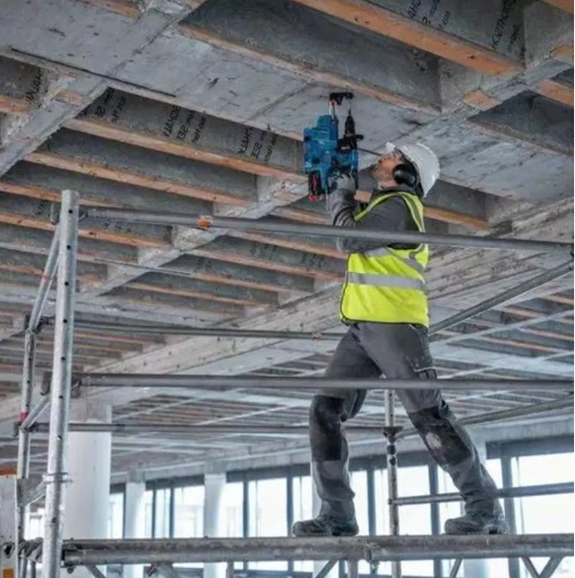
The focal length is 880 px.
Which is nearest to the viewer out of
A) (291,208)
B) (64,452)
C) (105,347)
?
(64,452)

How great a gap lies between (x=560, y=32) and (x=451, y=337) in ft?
13.7

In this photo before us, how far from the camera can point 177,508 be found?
68.6 feet

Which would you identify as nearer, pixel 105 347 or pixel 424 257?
pixel 424 257

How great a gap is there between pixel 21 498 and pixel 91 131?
153cm

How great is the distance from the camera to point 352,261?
10.9ft

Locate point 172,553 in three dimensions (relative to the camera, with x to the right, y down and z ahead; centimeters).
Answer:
(-33, 76, 253)

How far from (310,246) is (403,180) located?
6.09ft

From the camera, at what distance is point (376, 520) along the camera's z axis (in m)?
14.9

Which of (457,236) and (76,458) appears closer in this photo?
(457,236)

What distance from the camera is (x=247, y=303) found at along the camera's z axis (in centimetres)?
643

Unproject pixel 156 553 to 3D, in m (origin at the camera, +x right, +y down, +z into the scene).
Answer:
(-0.37, 0.76, 2.52)

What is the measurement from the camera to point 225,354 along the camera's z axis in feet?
23.7

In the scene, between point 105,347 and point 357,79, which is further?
point 105,347

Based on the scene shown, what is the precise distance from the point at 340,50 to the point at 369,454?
40.6ft

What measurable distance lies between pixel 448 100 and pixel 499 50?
16.8 inches

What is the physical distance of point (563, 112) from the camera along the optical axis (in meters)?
4.03

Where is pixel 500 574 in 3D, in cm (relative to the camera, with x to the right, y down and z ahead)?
(319, 427, 1320)

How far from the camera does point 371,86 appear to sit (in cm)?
337

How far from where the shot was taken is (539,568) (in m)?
12.3

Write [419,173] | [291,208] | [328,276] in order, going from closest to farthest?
[419,173] < [291,208] < [328,276]

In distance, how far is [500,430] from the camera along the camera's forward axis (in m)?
12.5

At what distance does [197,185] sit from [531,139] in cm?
161
